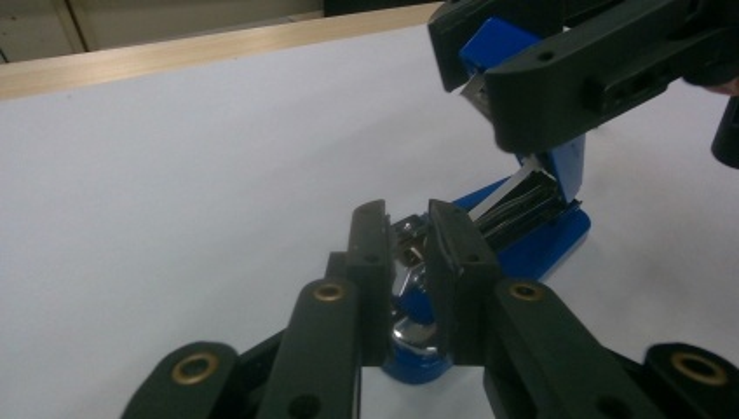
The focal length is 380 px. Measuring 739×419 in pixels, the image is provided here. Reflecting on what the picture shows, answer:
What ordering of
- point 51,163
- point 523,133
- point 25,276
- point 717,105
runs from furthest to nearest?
1. point 717,105
2. point 51,163
3. point 25,276
4. point 523,133

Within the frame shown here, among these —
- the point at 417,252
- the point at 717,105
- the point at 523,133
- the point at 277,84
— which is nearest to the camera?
the point at 523,133

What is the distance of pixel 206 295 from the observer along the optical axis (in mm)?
146

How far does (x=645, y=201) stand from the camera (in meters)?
0.23

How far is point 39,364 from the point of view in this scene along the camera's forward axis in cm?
12.1

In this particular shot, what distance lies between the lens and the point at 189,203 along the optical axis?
0.586 ft

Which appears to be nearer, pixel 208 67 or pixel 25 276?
pixel 25 276

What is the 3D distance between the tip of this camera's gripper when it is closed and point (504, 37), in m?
0.06

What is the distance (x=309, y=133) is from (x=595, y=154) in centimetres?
19.5

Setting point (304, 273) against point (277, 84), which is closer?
point (304, 273)

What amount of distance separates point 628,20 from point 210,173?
0.18 meters

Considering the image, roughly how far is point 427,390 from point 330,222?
3.37 inches

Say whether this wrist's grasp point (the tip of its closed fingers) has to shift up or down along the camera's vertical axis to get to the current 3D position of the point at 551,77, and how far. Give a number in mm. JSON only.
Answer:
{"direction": "up", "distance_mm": 33}

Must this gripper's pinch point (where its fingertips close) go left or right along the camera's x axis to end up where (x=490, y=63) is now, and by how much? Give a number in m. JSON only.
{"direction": "right", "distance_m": 0.020}

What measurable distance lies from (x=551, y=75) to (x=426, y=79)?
249mm

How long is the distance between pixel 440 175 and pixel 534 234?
0.216 feet

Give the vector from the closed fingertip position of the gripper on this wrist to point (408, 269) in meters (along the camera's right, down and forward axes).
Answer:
(0.003, 0.012, 0.007)

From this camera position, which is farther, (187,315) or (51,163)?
(51,163)

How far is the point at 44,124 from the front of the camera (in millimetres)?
205

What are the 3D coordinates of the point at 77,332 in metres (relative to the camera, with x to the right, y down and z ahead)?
(-0.101, 0.042, 0.129)

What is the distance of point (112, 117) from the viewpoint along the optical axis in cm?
21.7

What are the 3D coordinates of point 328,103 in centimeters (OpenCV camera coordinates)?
(-2.8, -7.3, 26.0)

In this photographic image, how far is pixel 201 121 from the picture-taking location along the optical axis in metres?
0.23

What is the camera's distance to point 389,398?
0.418ft

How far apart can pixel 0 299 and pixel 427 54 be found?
1.082 ft

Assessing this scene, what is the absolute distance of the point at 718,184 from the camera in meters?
0.25

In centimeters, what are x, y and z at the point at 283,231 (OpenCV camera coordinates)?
(-4.0, 1.0, 17.4)
